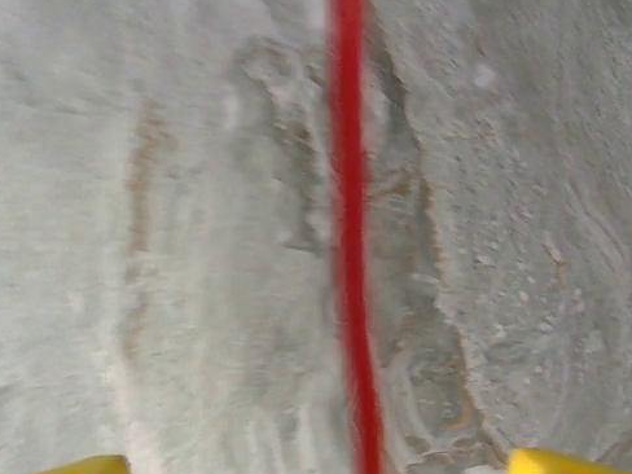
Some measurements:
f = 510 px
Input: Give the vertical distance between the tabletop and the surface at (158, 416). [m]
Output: 0.000 m
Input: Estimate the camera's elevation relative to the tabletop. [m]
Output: 0.224 m
